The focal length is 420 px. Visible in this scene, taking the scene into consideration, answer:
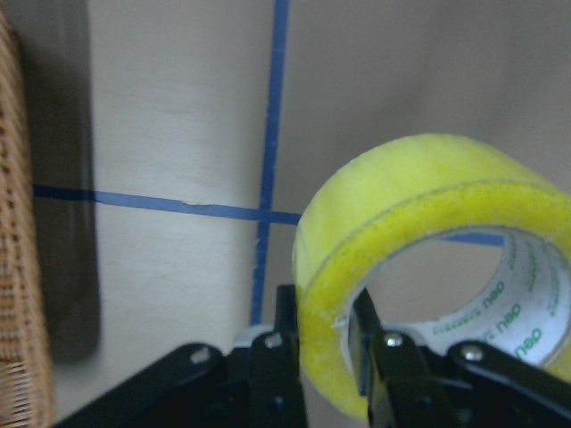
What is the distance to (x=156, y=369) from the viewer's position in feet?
0.34

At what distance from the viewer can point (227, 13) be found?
0.905 ft

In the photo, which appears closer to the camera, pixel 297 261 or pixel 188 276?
pixel 297 261

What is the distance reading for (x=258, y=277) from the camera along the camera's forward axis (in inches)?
13.31

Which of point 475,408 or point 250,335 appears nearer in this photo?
point 475,408

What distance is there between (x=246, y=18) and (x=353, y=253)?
21.1 centimetres

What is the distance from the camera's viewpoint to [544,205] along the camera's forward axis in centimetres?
12.3

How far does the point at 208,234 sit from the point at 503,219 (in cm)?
23.9

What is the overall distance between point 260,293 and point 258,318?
24 mm

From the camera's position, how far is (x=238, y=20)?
277 millimetres

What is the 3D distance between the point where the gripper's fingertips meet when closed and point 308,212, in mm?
41

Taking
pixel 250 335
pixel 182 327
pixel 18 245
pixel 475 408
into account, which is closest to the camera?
pixel 475 408

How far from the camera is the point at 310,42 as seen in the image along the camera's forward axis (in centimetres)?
28.2

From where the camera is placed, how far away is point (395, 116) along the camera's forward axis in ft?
0.98

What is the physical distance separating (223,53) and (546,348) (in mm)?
249

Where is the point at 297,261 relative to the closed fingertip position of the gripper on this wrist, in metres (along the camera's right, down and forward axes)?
(-0.010, -0.019, 0.005)

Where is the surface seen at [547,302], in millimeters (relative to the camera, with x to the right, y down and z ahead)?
(98, 35, 160)

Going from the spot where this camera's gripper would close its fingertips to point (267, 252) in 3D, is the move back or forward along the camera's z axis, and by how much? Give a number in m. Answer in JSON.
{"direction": "forward", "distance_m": 0.172}

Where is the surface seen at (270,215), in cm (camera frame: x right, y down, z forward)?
(-1.7, 0.2, 32.1)

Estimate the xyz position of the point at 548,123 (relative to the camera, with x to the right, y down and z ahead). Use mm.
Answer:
(184, -64, 300)

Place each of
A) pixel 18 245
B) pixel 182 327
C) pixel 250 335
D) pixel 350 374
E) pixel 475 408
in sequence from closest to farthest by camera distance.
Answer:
pixel 475 408 < pixel 250 335 < pixel 350 374 < pixel 18 245 < pixel 182 327

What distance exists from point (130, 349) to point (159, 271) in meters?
0.08

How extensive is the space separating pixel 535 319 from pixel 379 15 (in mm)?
210

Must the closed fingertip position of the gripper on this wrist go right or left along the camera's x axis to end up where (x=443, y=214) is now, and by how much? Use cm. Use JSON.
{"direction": "right", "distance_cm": 3.4}

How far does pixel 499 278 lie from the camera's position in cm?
19.4

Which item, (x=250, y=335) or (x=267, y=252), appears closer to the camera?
(x=250, y=335)

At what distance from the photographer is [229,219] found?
0.32 metres
